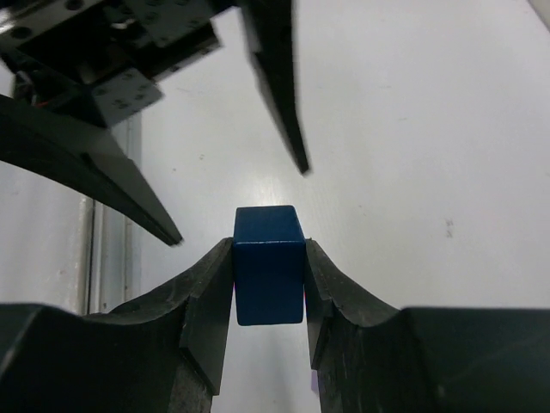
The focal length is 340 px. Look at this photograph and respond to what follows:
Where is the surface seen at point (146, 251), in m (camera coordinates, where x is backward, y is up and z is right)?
(-0.408, -0.058, -0.165)

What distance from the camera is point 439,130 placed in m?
0.490

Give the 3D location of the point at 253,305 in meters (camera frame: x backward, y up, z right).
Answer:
(-0.143, -0.043, -0.013)

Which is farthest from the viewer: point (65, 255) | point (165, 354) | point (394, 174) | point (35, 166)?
point (394, 174)

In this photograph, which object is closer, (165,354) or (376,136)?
(165,354)

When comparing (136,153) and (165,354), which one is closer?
(165,354)

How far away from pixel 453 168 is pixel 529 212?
4.33 inches

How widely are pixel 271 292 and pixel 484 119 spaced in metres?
0.499

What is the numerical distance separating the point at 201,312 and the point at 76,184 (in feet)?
0.338

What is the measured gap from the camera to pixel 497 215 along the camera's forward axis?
0.433 meters

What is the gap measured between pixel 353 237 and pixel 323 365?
1.142ft

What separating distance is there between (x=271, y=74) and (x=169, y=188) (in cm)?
32.7

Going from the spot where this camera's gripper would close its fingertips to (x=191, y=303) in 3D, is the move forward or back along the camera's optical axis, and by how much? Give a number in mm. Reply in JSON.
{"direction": "back", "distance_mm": 69}

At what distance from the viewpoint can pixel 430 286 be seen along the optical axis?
1.293ft

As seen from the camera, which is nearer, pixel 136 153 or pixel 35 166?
pixel 35 166

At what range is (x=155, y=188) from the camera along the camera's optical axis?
44.4 cm

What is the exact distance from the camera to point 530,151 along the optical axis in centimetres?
47.6

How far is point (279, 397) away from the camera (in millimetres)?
344

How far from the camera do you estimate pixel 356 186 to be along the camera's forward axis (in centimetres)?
44.9

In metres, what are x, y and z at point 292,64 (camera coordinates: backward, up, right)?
(-0.153, 0.063, 0.005)

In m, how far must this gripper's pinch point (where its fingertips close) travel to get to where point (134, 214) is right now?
0.075

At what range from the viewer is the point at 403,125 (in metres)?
0.492

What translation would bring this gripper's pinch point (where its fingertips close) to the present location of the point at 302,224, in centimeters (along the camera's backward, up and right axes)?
(-27.5, -0.7, 3.1)

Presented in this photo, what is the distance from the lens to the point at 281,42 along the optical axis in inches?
5.63

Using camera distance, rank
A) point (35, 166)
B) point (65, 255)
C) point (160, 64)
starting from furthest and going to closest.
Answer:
point (65, 255)
point (160, 64)
point (35, 166)

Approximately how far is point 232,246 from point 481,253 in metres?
0.387

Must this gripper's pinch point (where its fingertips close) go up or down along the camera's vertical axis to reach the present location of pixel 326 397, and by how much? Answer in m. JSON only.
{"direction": "down", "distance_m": 0.025}
